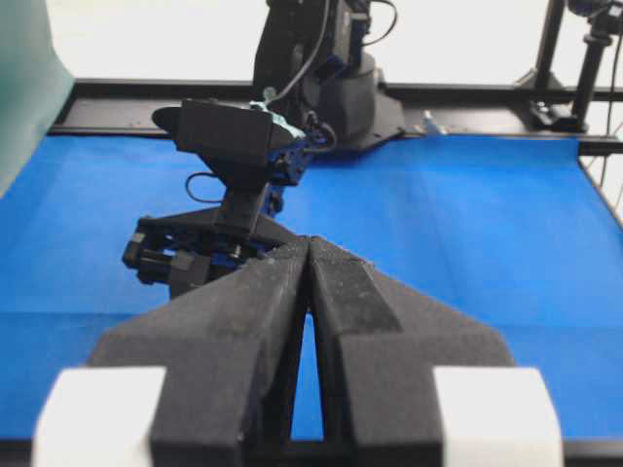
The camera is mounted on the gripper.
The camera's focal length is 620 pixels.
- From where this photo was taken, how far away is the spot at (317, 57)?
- 51.1 cm
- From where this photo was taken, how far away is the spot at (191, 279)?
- 40.4 cm
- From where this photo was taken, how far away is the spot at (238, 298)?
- 7.8 cm
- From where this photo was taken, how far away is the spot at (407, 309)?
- 7.3 cm
